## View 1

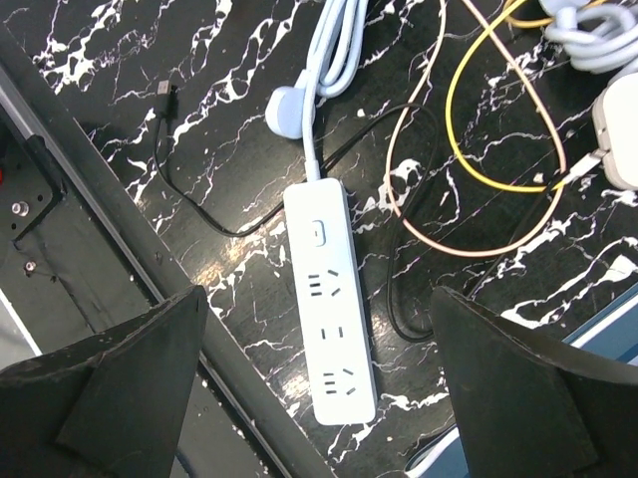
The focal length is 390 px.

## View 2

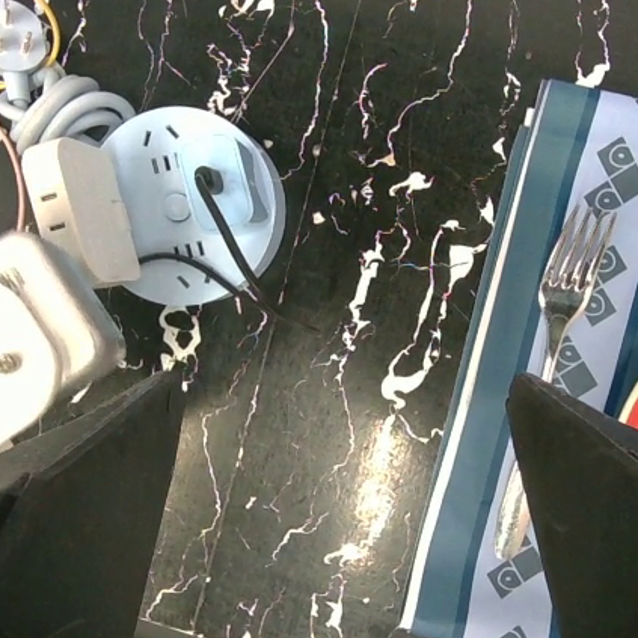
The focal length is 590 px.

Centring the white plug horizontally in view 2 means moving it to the right.
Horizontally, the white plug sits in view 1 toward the right.
